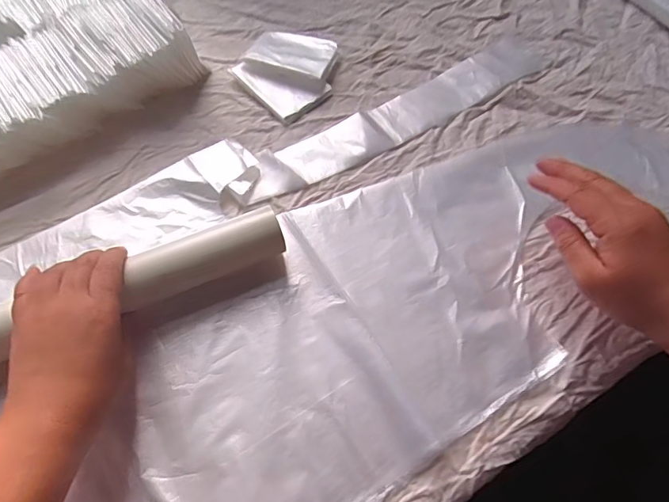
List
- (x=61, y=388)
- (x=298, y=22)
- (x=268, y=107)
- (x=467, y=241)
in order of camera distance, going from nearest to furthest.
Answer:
(x=61, y=388), (x=467, y=241), (x=268, y=107), (x=298, y=22)

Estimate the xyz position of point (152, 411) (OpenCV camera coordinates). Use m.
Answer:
(-0.128, 0.112, 0.318)

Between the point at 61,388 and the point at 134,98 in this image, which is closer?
the point at 61,388

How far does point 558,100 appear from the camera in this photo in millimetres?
482

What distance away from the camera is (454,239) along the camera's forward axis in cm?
40.3

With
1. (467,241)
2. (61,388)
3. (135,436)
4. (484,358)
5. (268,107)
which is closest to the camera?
(61,388)

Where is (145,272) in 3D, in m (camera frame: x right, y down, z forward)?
(-0.137, 0.016, 0.328)

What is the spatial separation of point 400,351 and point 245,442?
128mm

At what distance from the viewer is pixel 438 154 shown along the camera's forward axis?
444 millimetres

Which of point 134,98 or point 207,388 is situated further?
point 134,98

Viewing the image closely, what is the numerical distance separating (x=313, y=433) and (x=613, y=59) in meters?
0.477

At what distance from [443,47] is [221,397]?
0.414 meters

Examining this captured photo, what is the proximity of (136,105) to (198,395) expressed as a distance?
0.934 ft

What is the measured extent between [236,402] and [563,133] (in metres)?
0.383

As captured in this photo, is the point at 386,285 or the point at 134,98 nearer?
the point at 386,285

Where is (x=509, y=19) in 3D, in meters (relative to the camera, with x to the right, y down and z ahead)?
(0.191, -0.255, 0.534)

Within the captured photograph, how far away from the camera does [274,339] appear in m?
0.351

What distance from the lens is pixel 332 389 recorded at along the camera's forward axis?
339 millimetres

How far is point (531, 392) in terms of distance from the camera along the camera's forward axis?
352 millimetres

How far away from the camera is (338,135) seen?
44.3 cm

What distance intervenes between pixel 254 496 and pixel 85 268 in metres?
0.188

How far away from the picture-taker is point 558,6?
543 mm

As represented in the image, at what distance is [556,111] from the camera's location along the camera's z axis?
47.4 centimetres
